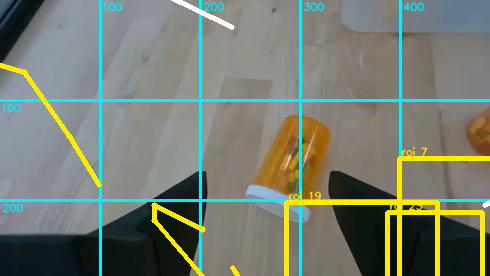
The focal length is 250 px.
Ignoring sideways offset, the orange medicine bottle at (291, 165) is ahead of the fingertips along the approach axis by 0.057 m.
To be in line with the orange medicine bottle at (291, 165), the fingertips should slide 0.020 m right.
